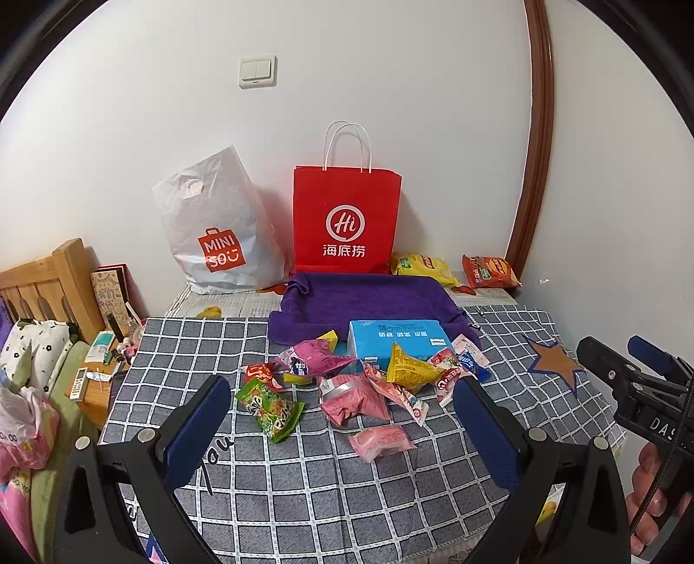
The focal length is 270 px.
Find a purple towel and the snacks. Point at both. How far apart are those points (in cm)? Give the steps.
Purple towel: at (369, 295), depth ≈ 60.0 cm
Snacks: at (360, 382), depth ≈ 32.8 cm
Gap across the image ≈ 12.2 cm
Depth gap = 60.0 - 32.8 = 27.2 cm
Straight-line distance = √(gap across the image² + depth gap²) = √(12.2² + 27.2²) = 29.8 cm
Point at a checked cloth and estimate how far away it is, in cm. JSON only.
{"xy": [304, 486], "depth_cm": 24.4}
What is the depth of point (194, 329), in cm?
44.1
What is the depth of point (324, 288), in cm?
61.2
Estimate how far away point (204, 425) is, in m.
0.077
